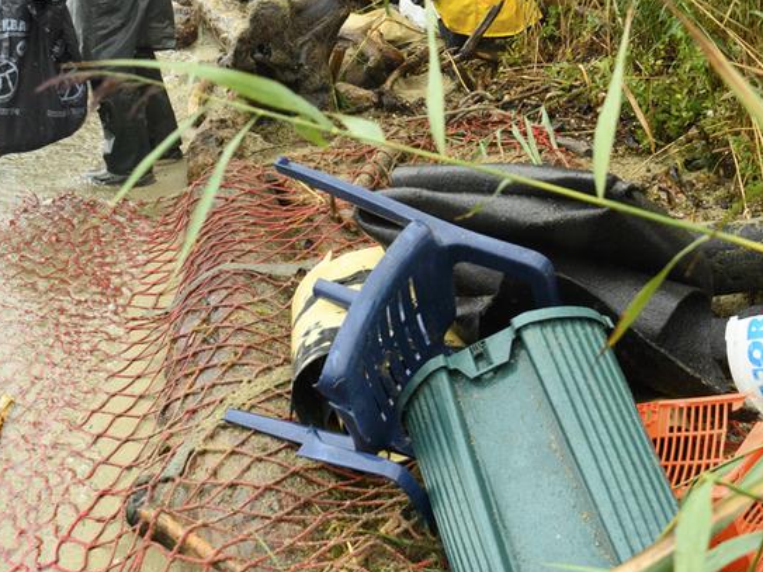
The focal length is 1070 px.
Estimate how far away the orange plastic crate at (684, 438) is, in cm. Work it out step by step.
Endpoints: (637, 404), (743, 404)
Actual size ≈ 23.8 cm
Size in the image = 743 - 637 = 106 px
Distance = focal length * actual size / size in the image = 1070 * 23.8 / 106 = 240.2 cm
